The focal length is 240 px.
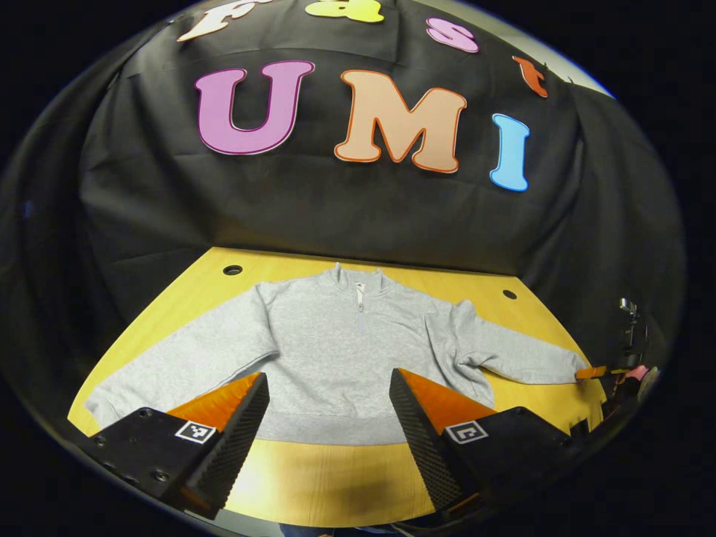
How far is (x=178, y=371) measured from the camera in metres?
0.263

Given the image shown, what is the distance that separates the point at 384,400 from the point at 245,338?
251 mm

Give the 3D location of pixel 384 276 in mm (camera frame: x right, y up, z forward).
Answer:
(69, -23, 619)

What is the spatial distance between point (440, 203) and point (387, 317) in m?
0.378

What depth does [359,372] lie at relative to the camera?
1.166ft

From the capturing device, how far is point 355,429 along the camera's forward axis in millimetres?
254

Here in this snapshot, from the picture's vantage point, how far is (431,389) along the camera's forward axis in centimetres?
11.1

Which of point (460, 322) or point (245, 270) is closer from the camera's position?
point (460, 322)

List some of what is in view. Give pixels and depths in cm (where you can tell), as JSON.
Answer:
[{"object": "grey zip-neck sweatshirt", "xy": [339, 350], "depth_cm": 39.6}, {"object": "yellow wooden table", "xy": [317, 477]}]

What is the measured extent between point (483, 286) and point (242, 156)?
809 mm

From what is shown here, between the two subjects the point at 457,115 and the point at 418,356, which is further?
the point at 457,115

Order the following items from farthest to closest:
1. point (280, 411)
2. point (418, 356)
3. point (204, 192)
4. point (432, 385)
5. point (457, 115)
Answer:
1. point (204, 192)
2. point (457, 115)
3. point (418, 356)
4. point (280, 411)
5. point (432, 385)

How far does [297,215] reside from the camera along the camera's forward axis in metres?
0.616

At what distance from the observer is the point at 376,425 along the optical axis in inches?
10.33

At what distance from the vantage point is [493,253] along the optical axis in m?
0.710

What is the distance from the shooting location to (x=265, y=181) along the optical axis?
54.6 cm

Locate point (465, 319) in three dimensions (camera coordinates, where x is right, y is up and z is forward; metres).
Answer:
(0.246, -0.129, 0.495)

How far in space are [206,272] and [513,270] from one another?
1.009 meters
